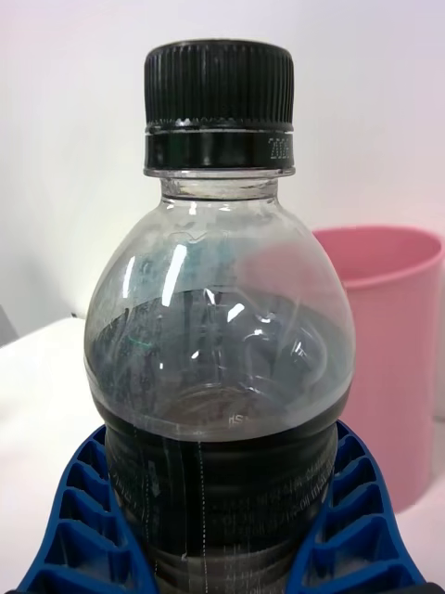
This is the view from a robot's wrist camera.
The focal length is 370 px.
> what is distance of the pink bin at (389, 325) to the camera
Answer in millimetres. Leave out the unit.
239
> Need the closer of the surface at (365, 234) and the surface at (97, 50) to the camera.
surface at (365, 234)
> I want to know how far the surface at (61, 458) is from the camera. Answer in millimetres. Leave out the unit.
453
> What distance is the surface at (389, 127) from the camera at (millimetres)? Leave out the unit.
316
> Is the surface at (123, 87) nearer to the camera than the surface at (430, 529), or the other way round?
surface at (430, 529)
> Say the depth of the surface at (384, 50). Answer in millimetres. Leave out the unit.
297
